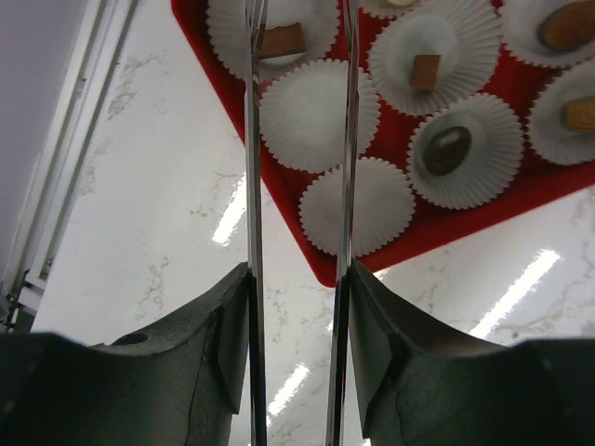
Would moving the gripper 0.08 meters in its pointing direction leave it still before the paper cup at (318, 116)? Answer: yes
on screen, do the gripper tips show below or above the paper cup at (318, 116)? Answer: below
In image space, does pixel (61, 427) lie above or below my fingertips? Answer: below
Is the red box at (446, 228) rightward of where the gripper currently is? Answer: yes
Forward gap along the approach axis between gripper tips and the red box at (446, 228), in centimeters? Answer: 7.0 centimeters
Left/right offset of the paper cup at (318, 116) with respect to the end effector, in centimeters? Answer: right 1.2 centimeters
